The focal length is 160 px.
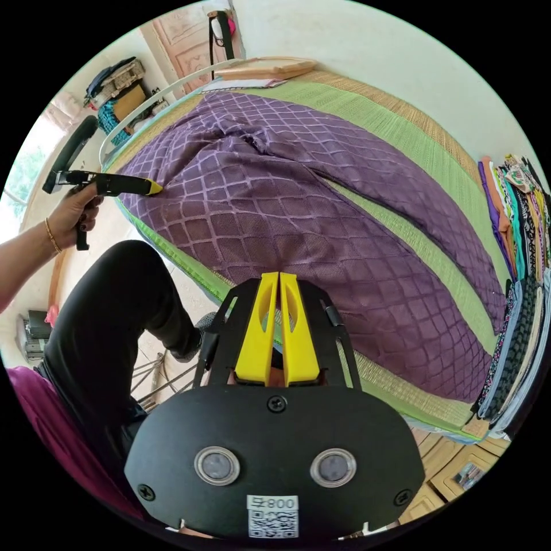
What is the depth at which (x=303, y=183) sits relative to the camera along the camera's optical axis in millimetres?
241

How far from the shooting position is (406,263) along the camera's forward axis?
0.701 feet

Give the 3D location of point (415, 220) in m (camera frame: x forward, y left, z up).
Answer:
(0.224, -0.257, 0.111)

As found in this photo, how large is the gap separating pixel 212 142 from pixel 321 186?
0.262m

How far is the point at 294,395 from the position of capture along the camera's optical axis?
47 millimetres

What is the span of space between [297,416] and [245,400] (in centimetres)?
1.8

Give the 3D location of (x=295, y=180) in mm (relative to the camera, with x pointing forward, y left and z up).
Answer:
(239, -31, 166)

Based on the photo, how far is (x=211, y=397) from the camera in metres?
0.044

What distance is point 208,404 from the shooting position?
42 millimetres

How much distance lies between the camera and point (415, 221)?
0.744ft

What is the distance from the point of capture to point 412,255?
21.7 cm

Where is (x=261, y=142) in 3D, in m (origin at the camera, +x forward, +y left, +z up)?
(0.257, 0.033, 0.278)

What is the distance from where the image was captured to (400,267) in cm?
20.9

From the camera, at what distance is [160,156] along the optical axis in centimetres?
28.4

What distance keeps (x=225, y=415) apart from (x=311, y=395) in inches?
1.16
